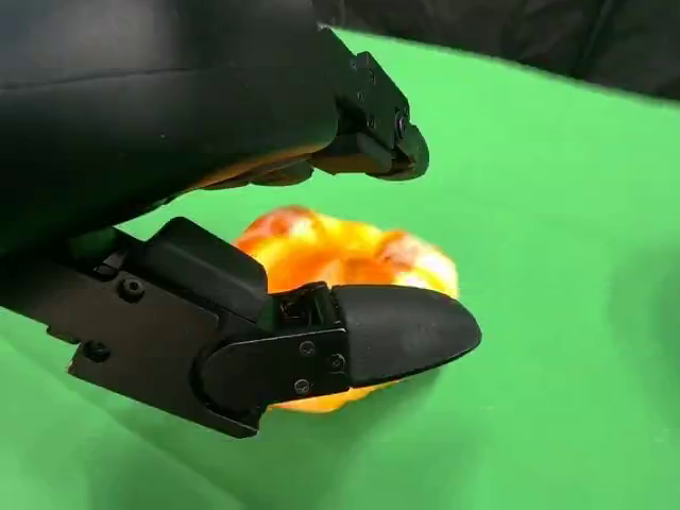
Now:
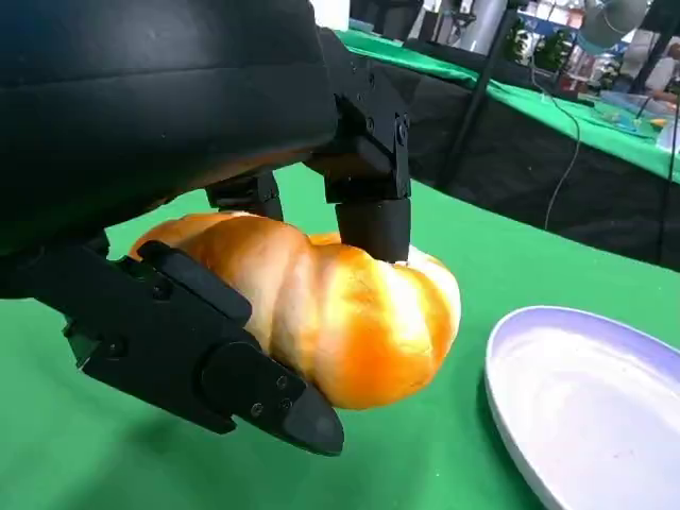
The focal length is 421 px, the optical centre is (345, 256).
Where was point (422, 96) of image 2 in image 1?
out of view
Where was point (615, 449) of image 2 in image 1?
out of view
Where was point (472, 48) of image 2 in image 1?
out of view
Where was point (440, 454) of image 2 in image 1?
[661, 411]
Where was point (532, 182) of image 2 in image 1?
out of view
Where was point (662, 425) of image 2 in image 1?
out of view
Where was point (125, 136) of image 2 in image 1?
on the gripper
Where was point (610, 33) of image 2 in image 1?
out of view
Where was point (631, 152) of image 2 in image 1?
out of view
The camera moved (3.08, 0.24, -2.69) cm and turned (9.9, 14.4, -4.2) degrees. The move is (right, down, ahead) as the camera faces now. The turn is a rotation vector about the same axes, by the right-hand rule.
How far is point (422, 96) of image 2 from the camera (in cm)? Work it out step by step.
Match in image 1: out of view, so can't triangulate
Estimated depth ≈ 102.2 cm
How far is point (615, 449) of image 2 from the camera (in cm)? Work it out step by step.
Match in image 1: out of view, so can't triangulate
Estimated depth ≈ 23.0 cm
